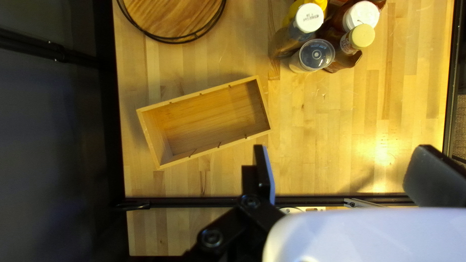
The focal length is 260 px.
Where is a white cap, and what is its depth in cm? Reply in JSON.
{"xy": [309, 14], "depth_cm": 37.5}
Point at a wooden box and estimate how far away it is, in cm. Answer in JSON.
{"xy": [204, 121], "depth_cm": 60.2}
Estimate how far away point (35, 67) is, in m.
0.562
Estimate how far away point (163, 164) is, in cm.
50.8
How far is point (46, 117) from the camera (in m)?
0.584
